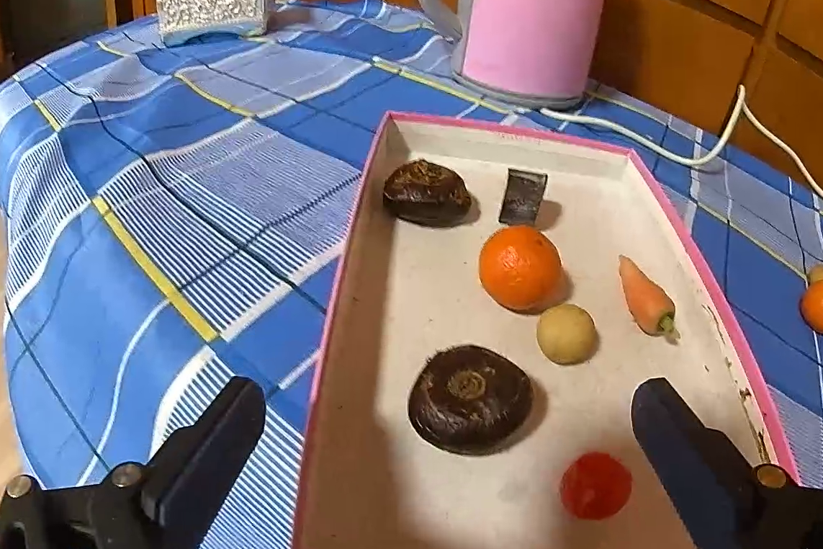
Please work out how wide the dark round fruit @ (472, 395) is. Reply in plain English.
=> Measured across, the dark round fruit @ (472, 395) comes to 0.04 metres.
